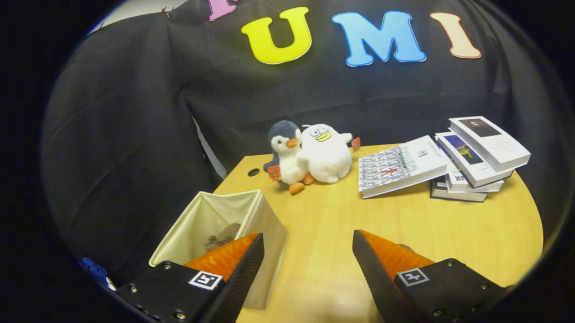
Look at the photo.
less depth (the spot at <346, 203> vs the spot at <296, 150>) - the spot at <346, 203>
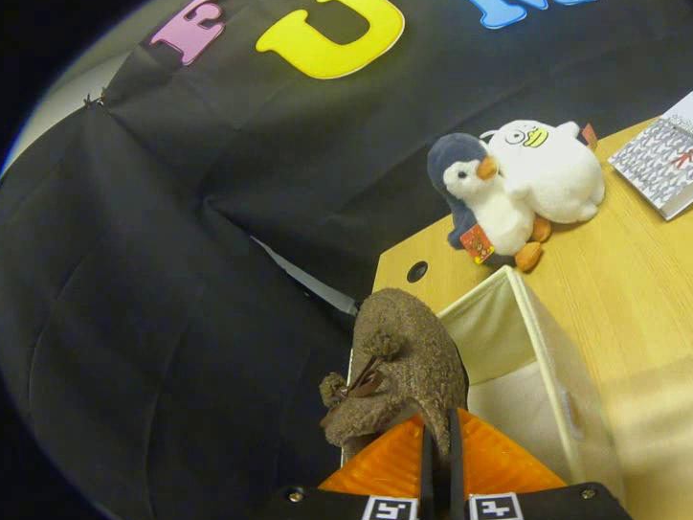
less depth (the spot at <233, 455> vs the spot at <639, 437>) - the spot at <639, 437>
